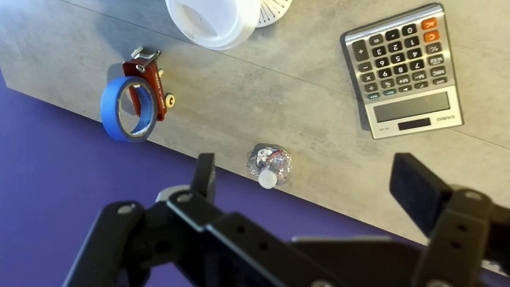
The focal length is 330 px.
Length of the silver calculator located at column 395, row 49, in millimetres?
about 143 mm
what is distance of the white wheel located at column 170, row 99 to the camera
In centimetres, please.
about 52.9 cm
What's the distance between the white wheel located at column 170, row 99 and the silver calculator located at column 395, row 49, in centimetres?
about 33.1 cm
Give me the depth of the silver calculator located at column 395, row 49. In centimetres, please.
about 37.0 cm
